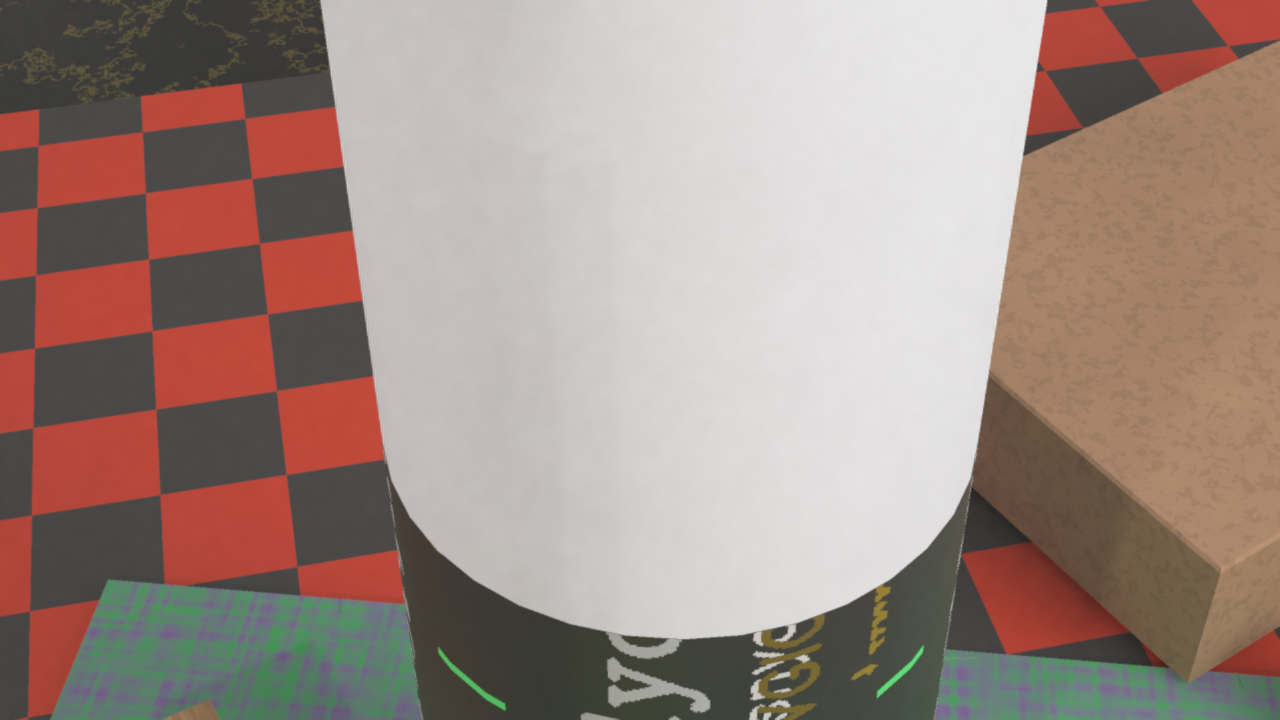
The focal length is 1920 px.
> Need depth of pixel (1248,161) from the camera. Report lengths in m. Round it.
0.52
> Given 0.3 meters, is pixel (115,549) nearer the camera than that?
No.
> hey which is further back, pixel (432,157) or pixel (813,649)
pixel (813,649)
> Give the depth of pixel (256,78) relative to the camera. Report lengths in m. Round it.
1.78
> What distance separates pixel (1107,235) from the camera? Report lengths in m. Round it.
0.50
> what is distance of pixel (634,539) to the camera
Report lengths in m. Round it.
0.24
